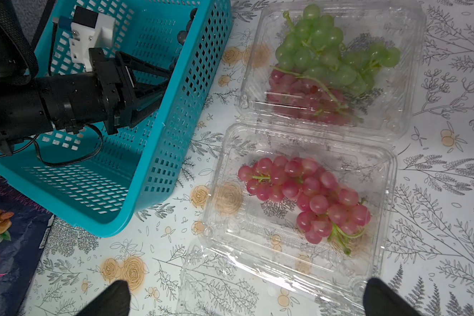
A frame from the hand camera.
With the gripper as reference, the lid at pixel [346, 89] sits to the right.
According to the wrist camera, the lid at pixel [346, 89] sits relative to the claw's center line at 0.03 m up.
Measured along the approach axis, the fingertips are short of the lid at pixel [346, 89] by 0.20 m.
